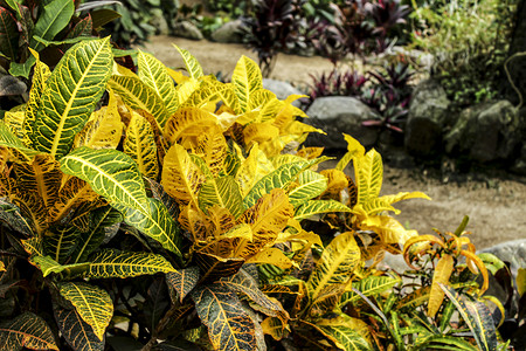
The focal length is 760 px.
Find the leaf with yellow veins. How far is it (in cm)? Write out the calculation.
Position in the image: (142, 145)
Opposite edges: (132, 111), (151, 178)
Apparent size = √((151 - 132)² + (178 - 111)²) = 70 px
Actual size ≈ 12.4 cm
Distance = focal length · actual size / apparent size = 760 · 12.4 / 70 = 134.6 cm
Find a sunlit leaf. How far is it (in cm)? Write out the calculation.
Position in the image: (71, 95)
Opposite edges: (43, 151), (106, 38)
Apparent size = √((106 - 43)² + (151 - 38)²) = 129 px
Actual size ≈ 21.3 cm
Distance = focal length · actual size / apparent size = 760 · 21.3 / 129 = 125.5 cm
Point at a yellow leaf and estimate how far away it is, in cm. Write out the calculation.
Position in the image: (438, 280)
Opposite edges: (430, 316), (447, 254)
Apparent size = √((447 - 430)² + (316 - 254)²) = 64 px
Actual size ≈ 14.2 cm
Distance = focal length · actual size / apparent size = 760 · 14.2 / 64 = 168.6 cm
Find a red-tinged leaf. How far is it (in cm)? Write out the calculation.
Position in the image: (184, 280)
Opposite edges: (172, 287), (198, 269)
Apparent size = √((198 - 172)² + (287 - 269)²) = 32 px
Actual size ≈ 5.1 cm
Distance = focal length · actual size / apparent size = 760 · 5.1 / 32 = 121.1 cm
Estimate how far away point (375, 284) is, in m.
1.614
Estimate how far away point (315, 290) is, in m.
1.525
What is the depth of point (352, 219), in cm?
168.7
